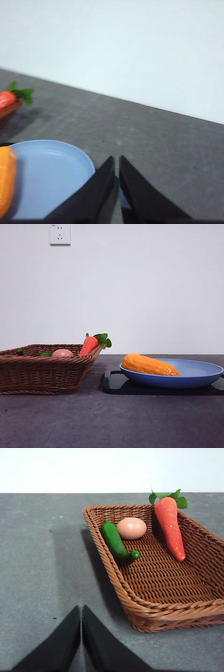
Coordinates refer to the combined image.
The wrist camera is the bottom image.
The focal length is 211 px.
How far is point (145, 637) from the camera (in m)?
0.255
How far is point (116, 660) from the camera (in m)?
0.070
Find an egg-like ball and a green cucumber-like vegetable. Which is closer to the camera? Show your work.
Egg-like ball: at (131, 527), depth ~ 41.1 cm
Green cucumber-like vegetable: at (116, 542), depth ~ 36.1 cm
Comparison: 36.1 < 41.1
Answer: green cucumber-like vegetable
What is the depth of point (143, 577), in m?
0.333
